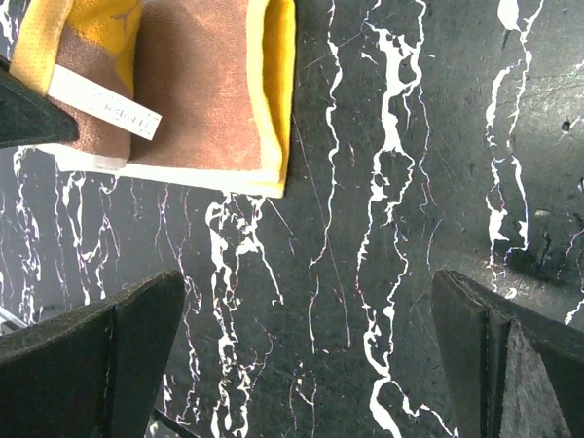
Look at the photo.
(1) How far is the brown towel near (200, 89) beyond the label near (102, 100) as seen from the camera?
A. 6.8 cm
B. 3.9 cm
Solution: A. 6.8 cm
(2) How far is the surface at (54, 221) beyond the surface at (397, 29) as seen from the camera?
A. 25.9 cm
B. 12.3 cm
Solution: A. 25.9 cm
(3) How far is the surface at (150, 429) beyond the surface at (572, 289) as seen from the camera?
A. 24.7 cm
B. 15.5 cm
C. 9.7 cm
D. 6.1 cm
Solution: A. 24.7 cm
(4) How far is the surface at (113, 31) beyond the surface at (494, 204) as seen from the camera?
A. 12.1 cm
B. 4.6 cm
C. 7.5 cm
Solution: B. 4.6 cm
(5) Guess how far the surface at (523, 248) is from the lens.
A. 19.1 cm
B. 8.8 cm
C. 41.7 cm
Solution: A. 19.1 cm
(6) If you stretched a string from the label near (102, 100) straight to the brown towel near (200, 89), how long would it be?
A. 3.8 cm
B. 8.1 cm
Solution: B. 8.1 cm
